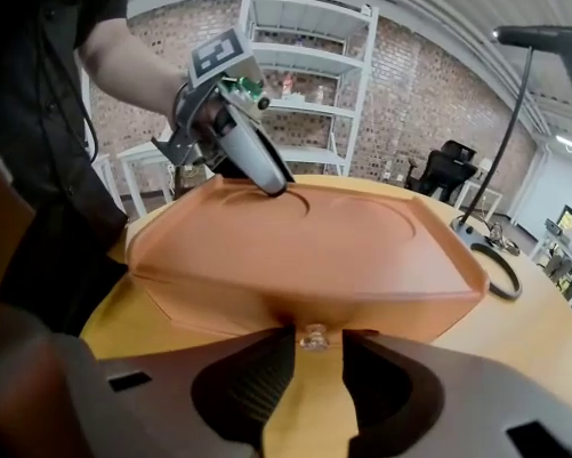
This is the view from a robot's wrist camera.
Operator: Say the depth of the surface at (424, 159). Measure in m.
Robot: 1.827 m.
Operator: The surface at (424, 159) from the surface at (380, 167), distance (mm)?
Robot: 702 mm.
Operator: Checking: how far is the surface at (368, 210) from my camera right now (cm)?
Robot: 14.4 cm.
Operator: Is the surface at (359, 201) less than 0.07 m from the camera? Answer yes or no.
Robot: No.
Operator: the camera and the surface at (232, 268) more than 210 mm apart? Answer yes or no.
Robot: No.
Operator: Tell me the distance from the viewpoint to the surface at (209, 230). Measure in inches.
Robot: 4.9 in.
